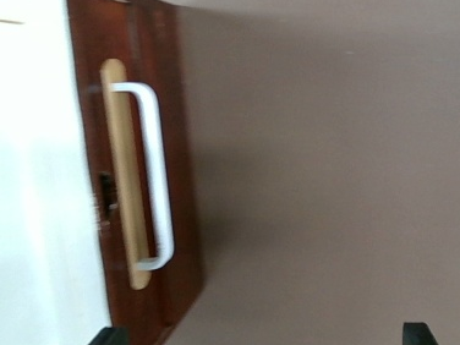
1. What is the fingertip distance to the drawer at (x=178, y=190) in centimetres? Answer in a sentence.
Measured at the fingertips, my distance to the drawer at (x=178, y=190) is 38.4 cm.
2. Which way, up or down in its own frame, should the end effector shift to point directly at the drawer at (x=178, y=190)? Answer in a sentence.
For pointing at the drawer at (x=178, y=190), the required vertical shift in the gripper's frame is down.
